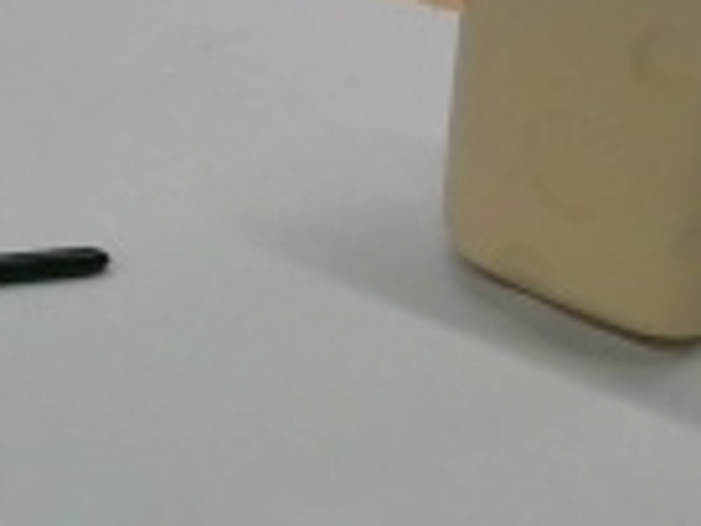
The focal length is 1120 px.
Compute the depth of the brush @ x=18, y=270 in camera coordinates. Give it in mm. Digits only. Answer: 290
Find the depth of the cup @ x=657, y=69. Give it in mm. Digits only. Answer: 239
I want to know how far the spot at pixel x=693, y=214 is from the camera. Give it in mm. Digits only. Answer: 252
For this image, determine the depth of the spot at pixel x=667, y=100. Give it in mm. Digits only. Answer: 241
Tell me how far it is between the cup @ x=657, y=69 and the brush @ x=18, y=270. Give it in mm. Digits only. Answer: 166
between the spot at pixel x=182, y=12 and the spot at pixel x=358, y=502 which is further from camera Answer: spot at pixel x=182, y=12
